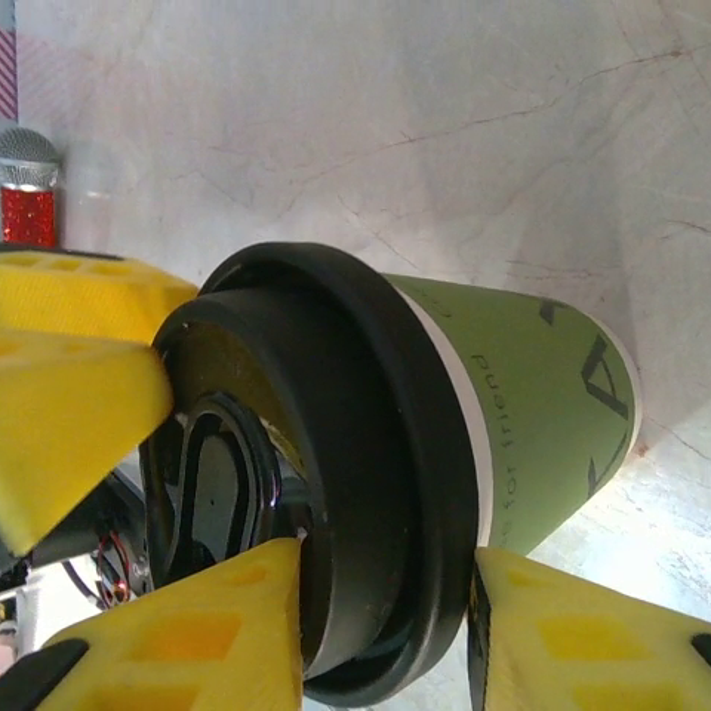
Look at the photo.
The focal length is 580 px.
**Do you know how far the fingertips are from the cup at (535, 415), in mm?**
44 mm

